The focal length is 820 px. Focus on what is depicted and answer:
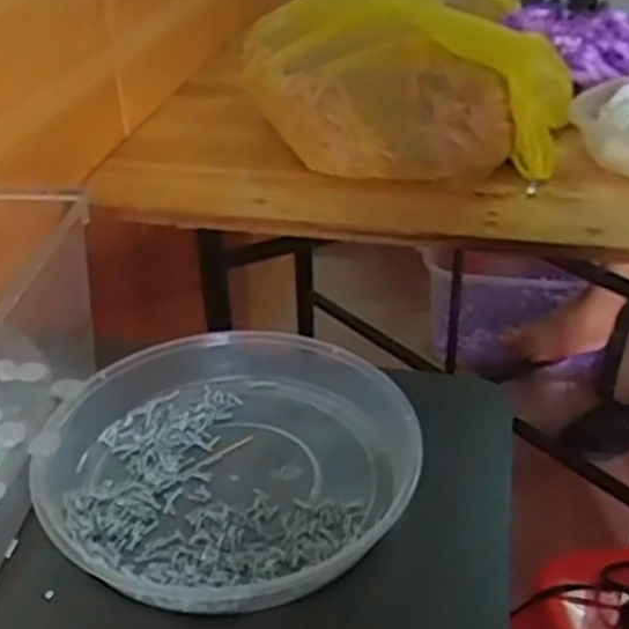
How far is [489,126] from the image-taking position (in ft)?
3.185

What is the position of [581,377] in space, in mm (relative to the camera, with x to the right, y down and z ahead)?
(622, 147, 1909)

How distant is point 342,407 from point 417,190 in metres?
0.392

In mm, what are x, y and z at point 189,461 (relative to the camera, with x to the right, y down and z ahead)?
(-83, 98, 547)

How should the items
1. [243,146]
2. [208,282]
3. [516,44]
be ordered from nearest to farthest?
[516,44] → [243,146] → [208,282]

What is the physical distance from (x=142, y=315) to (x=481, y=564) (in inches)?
37.23

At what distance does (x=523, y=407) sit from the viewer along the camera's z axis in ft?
6.617

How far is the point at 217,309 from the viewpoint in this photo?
4.096 ft

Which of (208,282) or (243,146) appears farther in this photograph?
(208,282)

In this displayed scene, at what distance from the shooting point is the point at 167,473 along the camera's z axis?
1.758ft

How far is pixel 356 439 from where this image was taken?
0.568 meters

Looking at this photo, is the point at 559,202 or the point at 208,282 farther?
the point at 208,282

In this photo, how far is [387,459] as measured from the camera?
1.770 feet

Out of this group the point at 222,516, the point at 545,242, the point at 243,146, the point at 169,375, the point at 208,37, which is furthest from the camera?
the point at 208,37

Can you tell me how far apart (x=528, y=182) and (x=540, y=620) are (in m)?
0.486

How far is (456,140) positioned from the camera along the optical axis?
926mm

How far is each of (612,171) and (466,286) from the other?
35.20 inches

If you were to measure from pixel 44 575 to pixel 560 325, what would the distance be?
1.328 metres

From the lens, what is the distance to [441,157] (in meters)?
0.906

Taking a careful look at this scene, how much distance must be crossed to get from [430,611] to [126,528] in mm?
200

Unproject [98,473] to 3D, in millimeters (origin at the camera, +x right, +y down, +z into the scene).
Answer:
(-139, 103, 533)

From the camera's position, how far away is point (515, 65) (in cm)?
94.7

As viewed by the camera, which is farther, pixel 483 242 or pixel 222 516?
pixel 483 242
